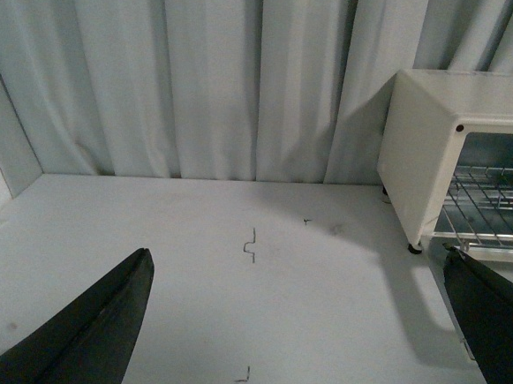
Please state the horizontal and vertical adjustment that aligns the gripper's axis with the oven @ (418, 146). 0.185m to the right, then 0.111m down
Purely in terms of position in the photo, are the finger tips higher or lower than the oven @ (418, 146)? lower
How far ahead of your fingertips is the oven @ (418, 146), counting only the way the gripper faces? approximately 0.310m
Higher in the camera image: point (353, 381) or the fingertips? the fingertips
